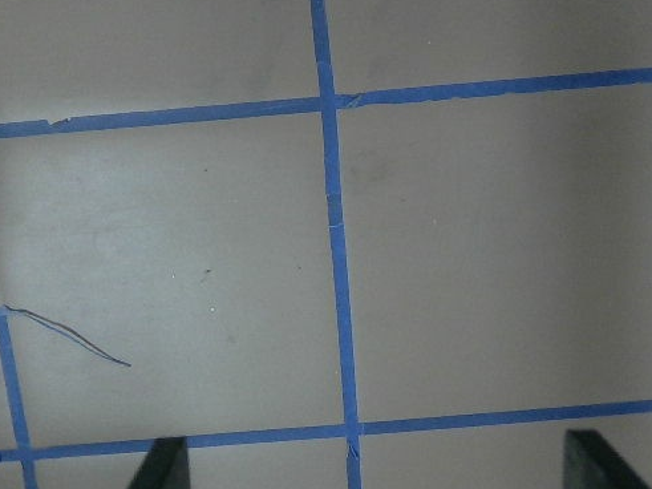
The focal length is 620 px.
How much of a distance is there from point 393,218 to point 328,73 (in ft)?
0.358

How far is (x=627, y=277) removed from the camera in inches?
17.49

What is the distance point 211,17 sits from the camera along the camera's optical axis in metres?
0.405

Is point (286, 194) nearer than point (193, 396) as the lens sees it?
Yes

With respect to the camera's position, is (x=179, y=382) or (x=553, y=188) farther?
(x=179, y=382)

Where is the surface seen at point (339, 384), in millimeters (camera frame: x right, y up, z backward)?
(10, -104, -461)

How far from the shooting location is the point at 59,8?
0.403 metres

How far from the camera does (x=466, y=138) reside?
1.387 ft

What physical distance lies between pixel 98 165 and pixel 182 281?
3.89 inches

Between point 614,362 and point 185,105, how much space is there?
0.359 meters

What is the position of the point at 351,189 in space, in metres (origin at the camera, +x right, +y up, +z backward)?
(0.018, 0.038, -0.429)

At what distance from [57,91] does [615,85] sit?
378 mm

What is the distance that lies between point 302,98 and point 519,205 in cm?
16.9

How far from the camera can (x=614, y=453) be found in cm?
13.2

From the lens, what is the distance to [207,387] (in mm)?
460

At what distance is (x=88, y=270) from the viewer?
0.441 m

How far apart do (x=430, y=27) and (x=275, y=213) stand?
16.4cm

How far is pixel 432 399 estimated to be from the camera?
18.24 inches

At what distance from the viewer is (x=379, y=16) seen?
0.405m

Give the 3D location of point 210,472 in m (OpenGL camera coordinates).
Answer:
(-0.088, -0.173, -0.475)

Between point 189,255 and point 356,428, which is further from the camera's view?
point 356,428
